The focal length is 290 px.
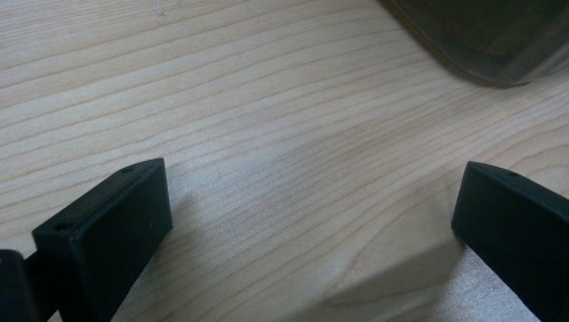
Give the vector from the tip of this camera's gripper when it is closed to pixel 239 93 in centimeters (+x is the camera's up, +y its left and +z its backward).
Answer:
(3.5, 2.8, -0.6)

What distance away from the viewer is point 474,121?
0.12m

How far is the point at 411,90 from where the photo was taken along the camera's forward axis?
121 mm

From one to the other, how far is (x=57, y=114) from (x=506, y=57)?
17.7 cm

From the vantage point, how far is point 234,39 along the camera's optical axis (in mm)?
132

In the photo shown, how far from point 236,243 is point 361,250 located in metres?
0.04

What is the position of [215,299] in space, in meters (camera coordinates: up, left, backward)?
(-0.042, 0.021, -0.089)

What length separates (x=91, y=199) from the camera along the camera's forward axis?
6.5cm

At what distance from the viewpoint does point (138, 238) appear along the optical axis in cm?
7.2

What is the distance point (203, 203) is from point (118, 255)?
38 millimetres

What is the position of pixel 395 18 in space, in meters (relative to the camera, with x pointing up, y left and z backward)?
(0.069, -0.053, -0.139)

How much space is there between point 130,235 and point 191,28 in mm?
103

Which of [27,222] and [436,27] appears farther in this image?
[436,27]

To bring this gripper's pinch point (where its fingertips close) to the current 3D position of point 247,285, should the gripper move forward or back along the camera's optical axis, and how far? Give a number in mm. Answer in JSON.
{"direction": "back", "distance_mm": 23}

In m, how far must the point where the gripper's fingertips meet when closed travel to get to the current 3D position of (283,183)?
0.01

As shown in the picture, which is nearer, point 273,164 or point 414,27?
point 273,164

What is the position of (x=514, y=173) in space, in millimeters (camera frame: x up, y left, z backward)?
(-3, -56, -71)

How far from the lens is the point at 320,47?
130 mm

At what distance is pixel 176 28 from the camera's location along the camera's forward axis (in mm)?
135

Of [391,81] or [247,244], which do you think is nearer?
[247,244]

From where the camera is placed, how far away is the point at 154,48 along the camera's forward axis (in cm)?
13.0

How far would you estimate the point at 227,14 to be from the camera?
5.46 inches

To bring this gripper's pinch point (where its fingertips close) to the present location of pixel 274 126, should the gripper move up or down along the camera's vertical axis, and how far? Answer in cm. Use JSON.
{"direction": "up", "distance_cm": 2.1}

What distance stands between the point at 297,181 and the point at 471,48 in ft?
0.29

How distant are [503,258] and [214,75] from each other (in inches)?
4.53
